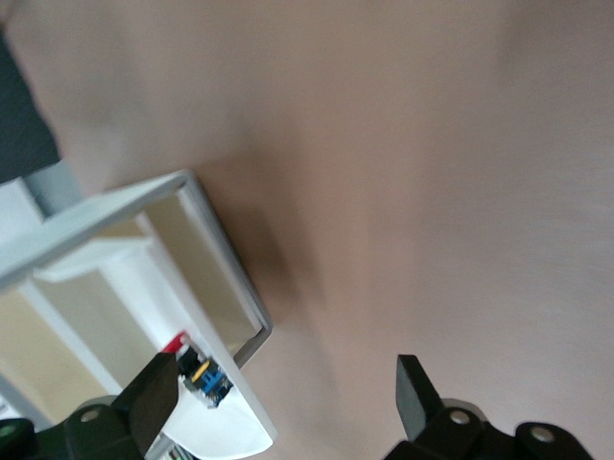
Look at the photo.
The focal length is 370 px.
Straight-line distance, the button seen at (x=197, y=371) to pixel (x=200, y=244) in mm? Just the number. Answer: 206
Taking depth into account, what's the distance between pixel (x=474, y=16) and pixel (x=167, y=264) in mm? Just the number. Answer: 294
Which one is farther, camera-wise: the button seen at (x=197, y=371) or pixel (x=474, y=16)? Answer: button seen at (x=197, y=371)
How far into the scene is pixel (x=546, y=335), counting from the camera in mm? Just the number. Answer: 300
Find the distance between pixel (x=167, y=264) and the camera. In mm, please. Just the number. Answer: 330
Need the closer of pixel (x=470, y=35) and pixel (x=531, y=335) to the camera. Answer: pixel (x=470, y=35)
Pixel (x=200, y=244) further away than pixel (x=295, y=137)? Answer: Yes.
